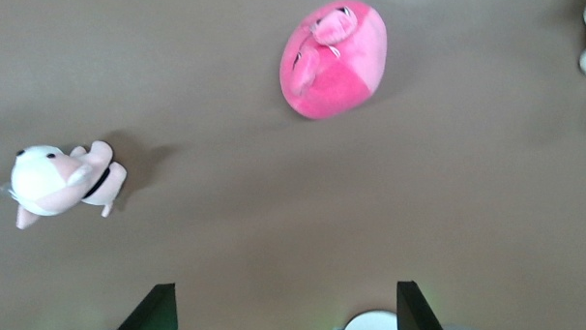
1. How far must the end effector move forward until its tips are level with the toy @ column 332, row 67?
Around 0.355 m.
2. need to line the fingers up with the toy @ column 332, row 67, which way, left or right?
Right.
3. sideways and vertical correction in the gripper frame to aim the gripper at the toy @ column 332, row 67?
0.041 m to the right; 0.132 m up.
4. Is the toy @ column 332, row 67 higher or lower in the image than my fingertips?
Higher.
